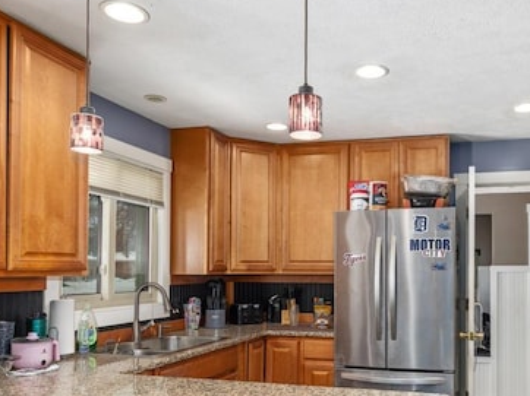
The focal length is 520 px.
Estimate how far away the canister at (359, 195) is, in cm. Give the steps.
Opposite edges: (358, 180), (358, 210)
Physical span ≈ 21.1 cm
Span in pixels = 210 − 180 = 30 px
Depth = focal length × physical span / span in pixels = 520 × 21.1 / 30 = 365.7 cm
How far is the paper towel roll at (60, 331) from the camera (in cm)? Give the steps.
Opposite edges: (61, 298), (63, 356)
Physical span ≈ 28.9 cm
Span in pixels = √((63 − 61)² + (356 − 298)²) = 58 px
Depth = focal length × physical span / span in pixels = 520 × 28.9 / 58 = 259.1 cm
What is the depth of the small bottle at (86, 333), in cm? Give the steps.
Opposite edges: (87, 307), (86, 352)
Physical span ≈ 24.1 cm
Span in pixels = √((87 − 86)² + (352 − 307)²) = 45 px
Depth = focal length × physical span / span in pixels = 520 × 24.1 / 45 = 278.5 cm
